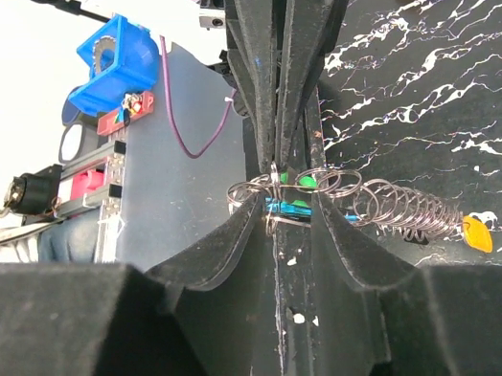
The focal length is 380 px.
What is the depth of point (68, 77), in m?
2.37
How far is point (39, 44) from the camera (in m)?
2.25
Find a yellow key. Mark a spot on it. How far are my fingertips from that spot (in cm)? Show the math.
Where the fingertips would meet: at (287, 200), depth ~ 14.9 cm
Yellow key: at (477, 236), depth ~ 40.8 cm
Forward = object depth - fingertip depth = 40.8 - 14.9 = 25.9 cm
Right of the fingertips ~ 20.5 cm
Down from the fingertips ~ 7.5 cm
Total distance = sqrt(forward**2 + right**2 + down**2) = sqrt(25.9**2 + 20.5**2 + 7.5**2) = 33.9 cm
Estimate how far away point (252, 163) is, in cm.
64.2
